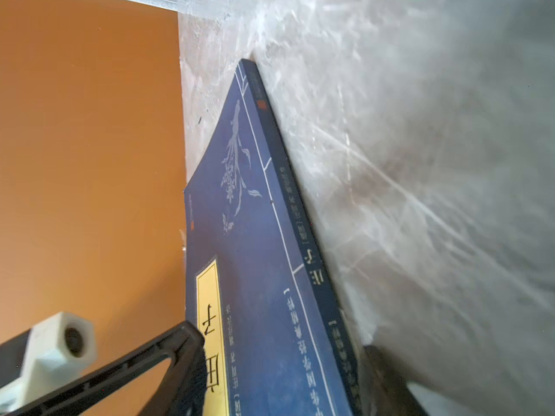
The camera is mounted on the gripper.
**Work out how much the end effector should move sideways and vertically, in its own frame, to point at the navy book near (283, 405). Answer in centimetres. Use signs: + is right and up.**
0.2, -3.4

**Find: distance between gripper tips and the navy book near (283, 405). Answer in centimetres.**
3.4

